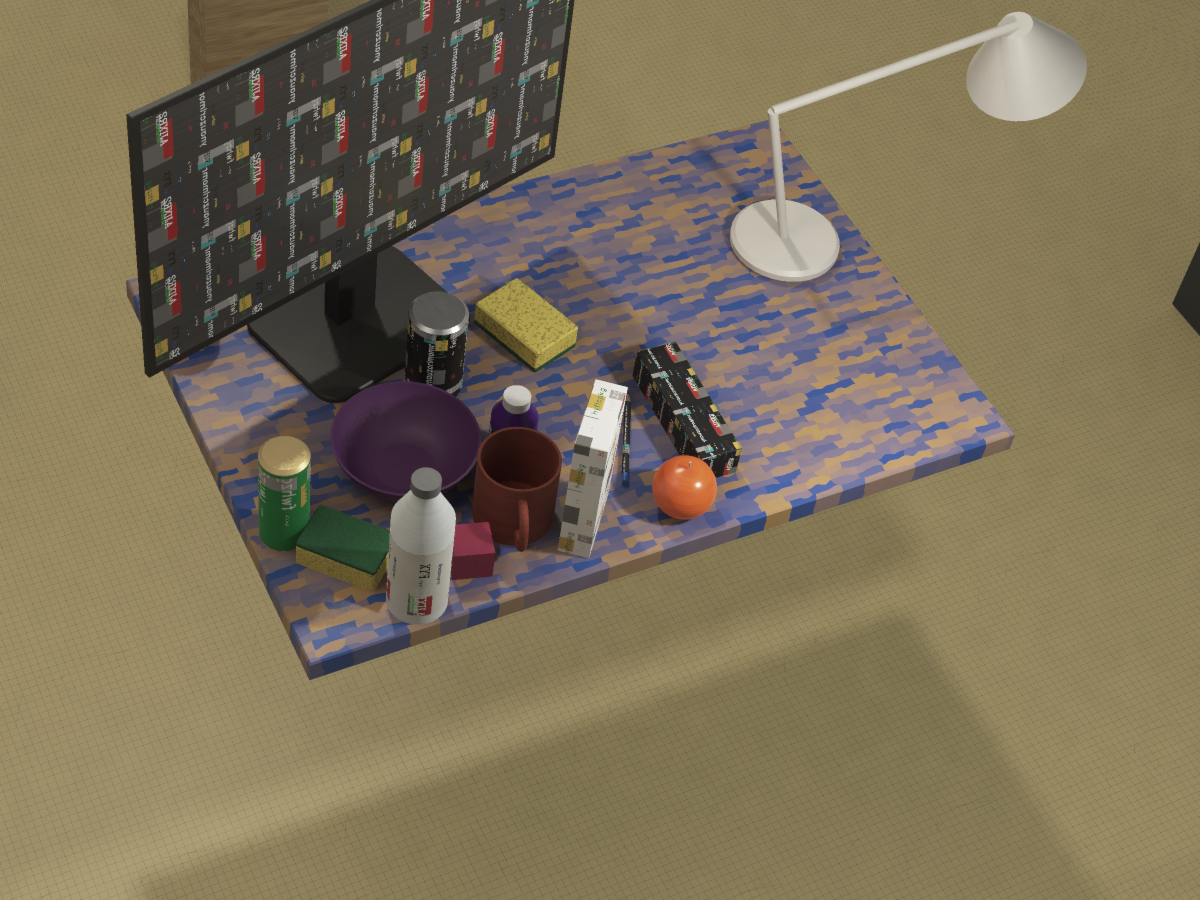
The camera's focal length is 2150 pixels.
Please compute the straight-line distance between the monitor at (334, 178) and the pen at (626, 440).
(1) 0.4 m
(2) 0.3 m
(1) 0.4 m

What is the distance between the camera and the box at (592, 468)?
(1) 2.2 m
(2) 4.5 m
(1) 2.2 m

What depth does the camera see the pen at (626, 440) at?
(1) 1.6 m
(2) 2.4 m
(2) 2.4 m

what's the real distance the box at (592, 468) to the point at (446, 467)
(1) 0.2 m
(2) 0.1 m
(1) 0.2 m

